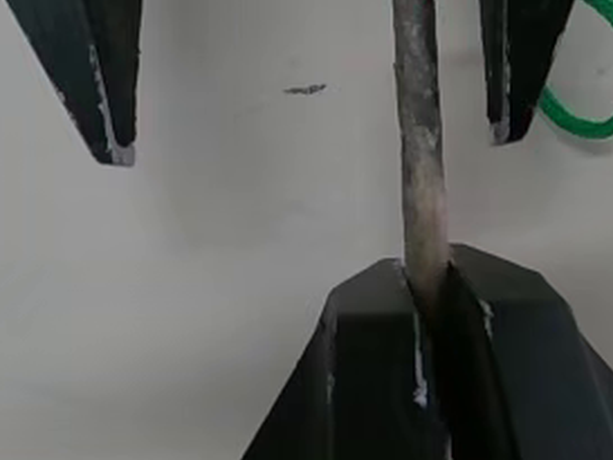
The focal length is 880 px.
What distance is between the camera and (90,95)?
91 millimetres

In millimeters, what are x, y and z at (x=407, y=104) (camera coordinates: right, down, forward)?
(11, -14, 97)

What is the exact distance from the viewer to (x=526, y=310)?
7.7 cm

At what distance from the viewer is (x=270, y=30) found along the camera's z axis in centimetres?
13.5

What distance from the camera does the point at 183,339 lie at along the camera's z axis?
129 mm

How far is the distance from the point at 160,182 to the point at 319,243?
2.6 cm

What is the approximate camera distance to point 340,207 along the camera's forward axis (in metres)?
0.132

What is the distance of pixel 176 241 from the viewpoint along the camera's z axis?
0.132m

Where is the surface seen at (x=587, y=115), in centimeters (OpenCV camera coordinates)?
(4.3, -1.7, 13.2)

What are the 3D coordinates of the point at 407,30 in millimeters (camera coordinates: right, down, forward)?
(11, -23, 99)

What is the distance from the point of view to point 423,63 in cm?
9.8

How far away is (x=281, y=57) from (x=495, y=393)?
3.10 inches

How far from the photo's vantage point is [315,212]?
13.2 centimetres

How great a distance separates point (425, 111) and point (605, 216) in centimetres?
4.6

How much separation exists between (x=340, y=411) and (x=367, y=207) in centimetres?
6.6

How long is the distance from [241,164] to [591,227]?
0.174 ft

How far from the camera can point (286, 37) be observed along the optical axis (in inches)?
5.31
